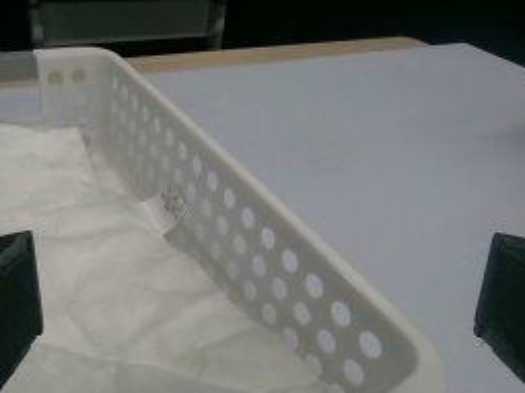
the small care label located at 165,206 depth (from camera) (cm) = 24.1
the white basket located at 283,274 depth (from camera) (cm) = 17.6
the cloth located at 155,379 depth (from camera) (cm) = 17.1
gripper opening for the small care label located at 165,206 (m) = 0.019
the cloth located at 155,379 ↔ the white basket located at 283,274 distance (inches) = 2.5
